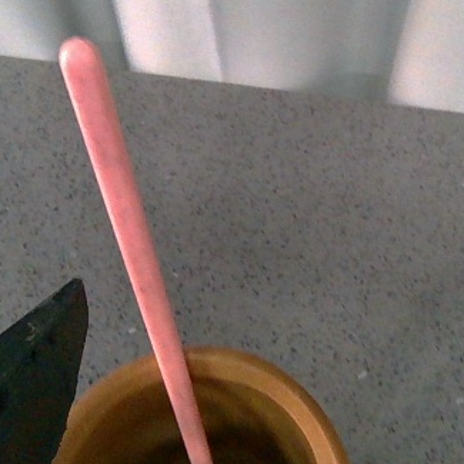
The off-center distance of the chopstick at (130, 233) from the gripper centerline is four centimetres to the left.
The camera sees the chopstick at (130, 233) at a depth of thirteen centimetres.
